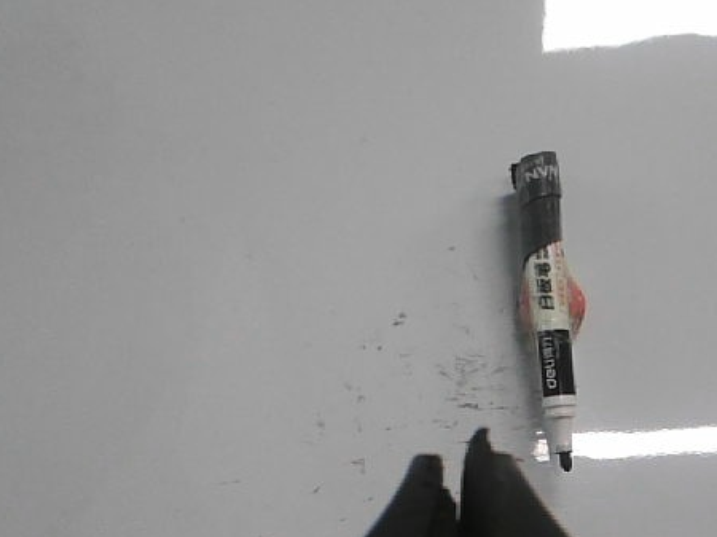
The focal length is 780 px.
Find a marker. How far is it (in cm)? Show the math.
Location: (552, 301)
Opposite edges: (542, 152), (562, 465)
Size in pixels = sqrt((562 - 542)^2 + (465 - 152)^2) = 314 px
True size ≈ 13.5 cm
Depth = focal length * true size / size in pixels = 780 * 13.5 / 314 = 33.5 cm
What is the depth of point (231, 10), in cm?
38.7
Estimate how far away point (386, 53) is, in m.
0.381
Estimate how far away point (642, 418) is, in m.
0.342
